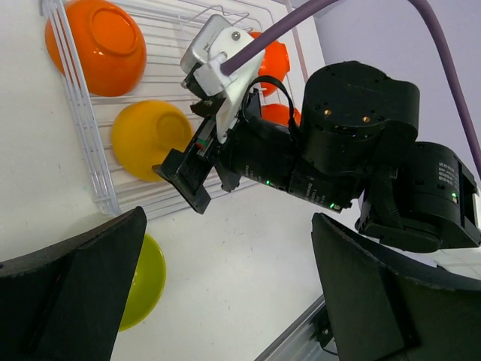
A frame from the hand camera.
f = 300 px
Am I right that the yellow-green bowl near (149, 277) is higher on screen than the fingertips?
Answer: No.
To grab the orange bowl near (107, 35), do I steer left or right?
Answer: To line up with the orange bowl near (107, 35), the gripper must shift left.
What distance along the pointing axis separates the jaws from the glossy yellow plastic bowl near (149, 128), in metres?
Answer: Projected onto the approach axis, the distance from the fingertips to the glossy yellow plastic bowl near (149, 128) comes to 0.190 metres.
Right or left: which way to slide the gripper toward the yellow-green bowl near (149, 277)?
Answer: To grasp the yellow-green bowl near (149, 277), the jaws have to slide left.
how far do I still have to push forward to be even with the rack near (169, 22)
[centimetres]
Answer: The rack near (169, 22) lies ahead of the gripper tips, along the gripper axis, by 42.6 centimetres.
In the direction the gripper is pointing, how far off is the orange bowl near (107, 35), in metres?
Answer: The remaining forward travel before the fingers are even with the orange bowl near (107, 35) is 0.254 metres.
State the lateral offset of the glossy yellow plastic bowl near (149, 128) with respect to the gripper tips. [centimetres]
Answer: The lateral shift required before the jaws line up with the glossy yellow plastic bowl near (149, 128) is 10.4 centimetres to the left.
